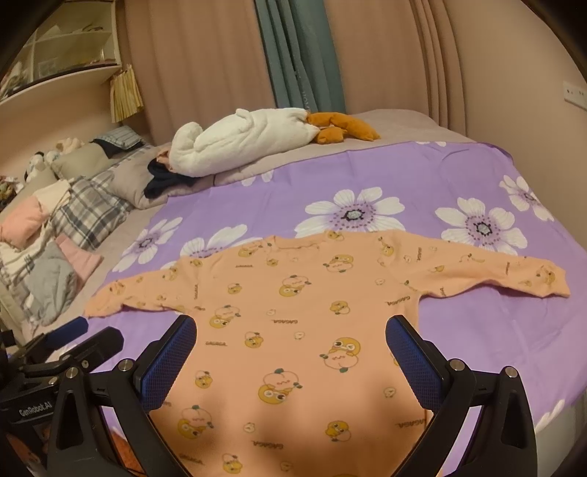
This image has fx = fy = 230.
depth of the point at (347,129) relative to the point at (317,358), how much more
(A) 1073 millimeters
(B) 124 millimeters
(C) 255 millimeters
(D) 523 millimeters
(D) 523 millimeters

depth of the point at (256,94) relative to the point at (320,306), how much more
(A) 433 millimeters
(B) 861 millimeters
(B) 861 millimeters

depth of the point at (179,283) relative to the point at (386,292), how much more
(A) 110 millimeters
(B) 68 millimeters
(A) 110 millimeters

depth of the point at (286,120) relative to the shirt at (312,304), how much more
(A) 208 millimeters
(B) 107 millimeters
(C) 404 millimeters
(C) 404 millimeters

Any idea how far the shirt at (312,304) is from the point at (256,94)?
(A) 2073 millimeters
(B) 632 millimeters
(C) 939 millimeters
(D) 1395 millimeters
(D) 1395 millimeters

